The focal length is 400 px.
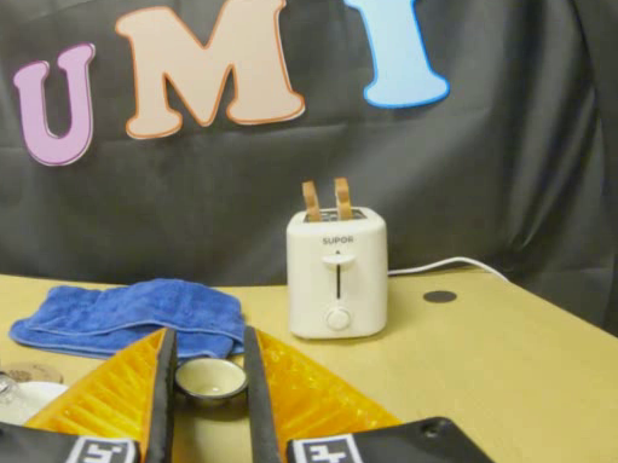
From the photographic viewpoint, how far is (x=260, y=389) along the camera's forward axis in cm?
10.6

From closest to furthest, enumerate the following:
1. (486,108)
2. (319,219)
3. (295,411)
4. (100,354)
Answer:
(295,411) < (100,354) < (319,219) < (486,108)

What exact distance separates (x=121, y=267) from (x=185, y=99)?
444 millimetres

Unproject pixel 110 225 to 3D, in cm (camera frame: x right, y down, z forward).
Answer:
(-43.2, -0.5, 76.3)

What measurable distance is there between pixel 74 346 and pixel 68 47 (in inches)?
30.61

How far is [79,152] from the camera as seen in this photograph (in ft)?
2.376

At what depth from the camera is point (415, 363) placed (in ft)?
1.317

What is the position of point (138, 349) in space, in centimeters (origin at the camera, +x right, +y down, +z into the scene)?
(-5.8, 5.1, 12.4)

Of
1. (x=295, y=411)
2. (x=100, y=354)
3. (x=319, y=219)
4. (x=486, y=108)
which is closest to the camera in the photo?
(x=295, y=411)

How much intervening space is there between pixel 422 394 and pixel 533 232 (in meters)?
0.487

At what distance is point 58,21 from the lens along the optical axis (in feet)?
2.196

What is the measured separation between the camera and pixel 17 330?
0.412 metres

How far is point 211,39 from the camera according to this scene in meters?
0.676

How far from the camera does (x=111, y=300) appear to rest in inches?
19.87

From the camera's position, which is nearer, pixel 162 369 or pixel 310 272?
pixel 162 369

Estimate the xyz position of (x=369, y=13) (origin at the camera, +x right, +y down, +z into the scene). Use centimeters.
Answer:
(14.6, -47.3, 64.6)

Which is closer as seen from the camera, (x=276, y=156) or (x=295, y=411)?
(x=295, y=411)

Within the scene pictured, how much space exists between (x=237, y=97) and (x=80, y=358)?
1.938ft

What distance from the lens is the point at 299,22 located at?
66.7 centimetres

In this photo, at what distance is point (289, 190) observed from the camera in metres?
0.735

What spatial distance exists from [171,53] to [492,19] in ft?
2.229

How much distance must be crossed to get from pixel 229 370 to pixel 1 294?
72.7 centimetres

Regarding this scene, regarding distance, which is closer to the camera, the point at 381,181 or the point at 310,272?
the point at 310,272
